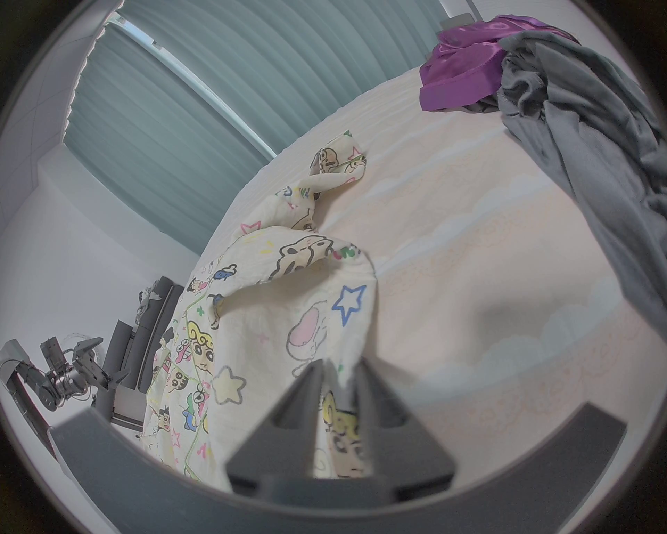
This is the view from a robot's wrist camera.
Which sits closer to the camera, pixel (353, 189) or pixel (339, 259), in this frame?
pixel (339, 259)
i need the depth for pixel (267, 218)
Roughly is fine. Don't use digits.
six inches
What's the distance to pixel (232, 191) from the camera position? Roughly is fine. Don't use digits.
fifty-six inches
does pixel (436, 361) sit closer to the lens than pixel (445, 226) does
True or false?
true
At what distance from the camera does pixel (452, 401) appear? Roughly is fine. Don't use digits.
two inches
